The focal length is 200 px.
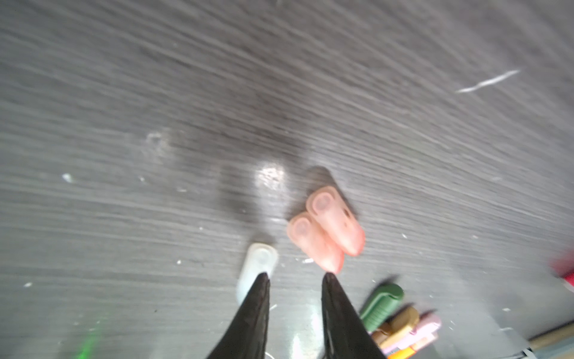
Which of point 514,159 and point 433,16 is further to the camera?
point 514,159

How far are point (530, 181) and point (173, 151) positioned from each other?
19.0cm

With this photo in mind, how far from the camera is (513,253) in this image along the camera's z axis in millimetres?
171

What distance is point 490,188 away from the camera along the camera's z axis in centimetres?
11.6

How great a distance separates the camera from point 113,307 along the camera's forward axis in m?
0.118

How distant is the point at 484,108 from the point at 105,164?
150 mm

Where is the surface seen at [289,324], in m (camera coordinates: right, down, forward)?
(-0.004, 0.123, 0.172)

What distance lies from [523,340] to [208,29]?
27.92 inches

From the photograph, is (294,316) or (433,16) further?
(294,316)

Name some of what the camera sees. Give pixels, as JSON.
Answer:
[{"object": "clear cap", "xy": [259, 262]}]

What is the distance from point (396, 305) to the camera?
15.3 cm

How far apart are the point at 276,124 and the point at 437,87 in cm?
6.2

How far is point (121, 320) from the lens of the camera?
12.7cm

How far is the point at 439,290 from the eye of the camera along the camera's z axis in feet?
0.618

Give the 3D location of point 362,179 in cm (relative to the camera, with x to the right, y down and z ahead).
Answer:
(3.2, 0.4, 9.5)

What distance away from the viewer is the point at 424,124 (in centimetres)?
8.4

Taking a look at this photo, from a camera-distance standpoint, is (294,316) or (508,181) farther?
(294,316)

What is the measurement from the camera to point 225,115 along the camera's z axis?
69mm
